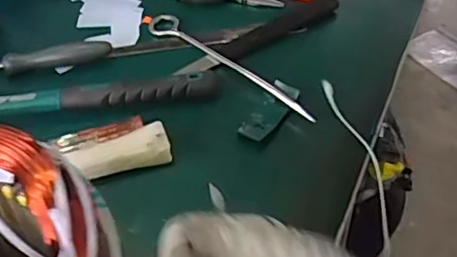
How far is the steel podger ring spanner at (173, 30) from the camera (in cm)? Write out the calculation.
Edge pixels: (147, 25), (313, 117)
Physical size: about 18.7 cm
Size in the image = sqrt((313 - 147)^2 + (117 - 25)^2) = 190 px
Focal length: about 540 px
Depth = focal length * physical size / size in the image = 540 * 18.7 / 190 = 53.1 cm
